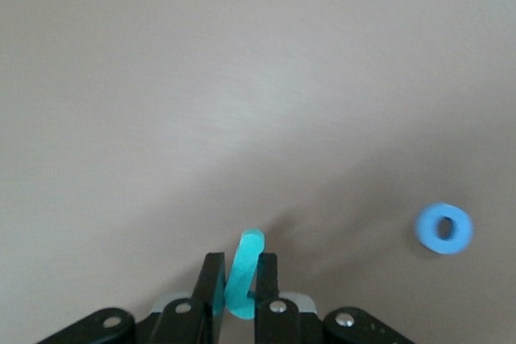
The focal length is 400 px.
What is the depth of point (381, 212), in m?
0.203
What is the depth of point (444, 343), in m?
0.198
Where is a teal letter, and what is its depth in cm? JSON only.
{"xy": [242, 275], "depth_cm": 14.5}
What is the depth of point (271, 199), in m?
0.205
